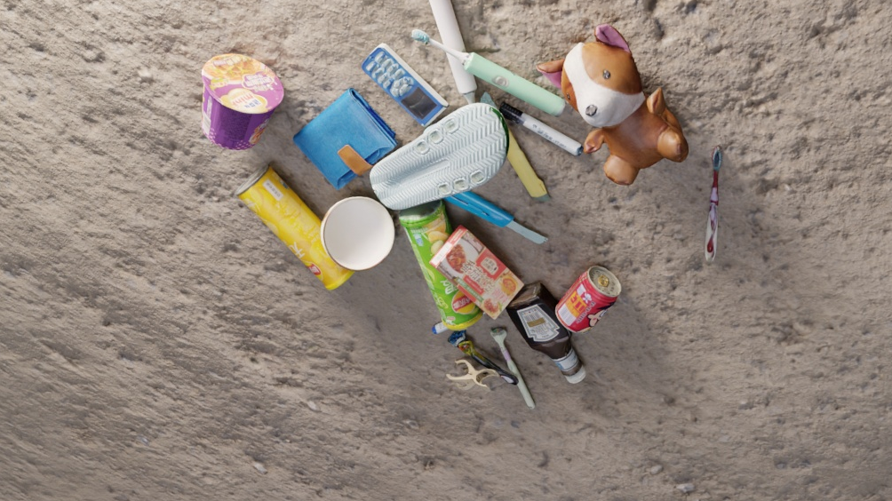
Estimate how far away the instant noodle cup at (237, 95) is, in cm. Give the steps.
Edge pixels: (241, 54), (241, 150)
Physical span across the view ≈ 13.6 cm
Span in pixels = 150 - 54 = 96 px
Focal length ≈ 820 px
Distance from the camera = focal length · physical span / span in pixels = 820 · 13.6 / 96 = 116.2 cm
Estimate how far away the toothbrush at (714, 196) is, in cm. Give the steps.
Edge pixels: (717, 147), (710, 261)
Physical span across the view ≈ 16.0 cm
Span in pixels = √((717 - 710)² + (261 - 147)²) = 114 px
Distance from the camera = focal length · physical span / span in pixels = 820 · 16.0 / 114 = 115.1 cm
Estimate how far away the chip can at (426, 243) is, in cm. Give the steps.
Edge pixels: (419, 205), (462, 330)
Physical span across the view ≈ 20.5 cm
Span in pixels = √((462 - 419)² + (330 - 205)²) = 132 px
Distance from the camera = focal length · physical span / span in pixels = 820 · 20.5 / 132 = 127.3 cm
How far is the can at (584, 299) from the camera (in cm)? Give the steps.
Edge pixels: (612, 272), (563, 326)
Physical span across the view ≈ 11.2 cm
Span in pixels = √((612 - 563)² + (326 - 272)²) = 73 px
Distance from the camera = focal length · physical span / span in pixels = 820 · 11.2 / 73 = 125.8 cm
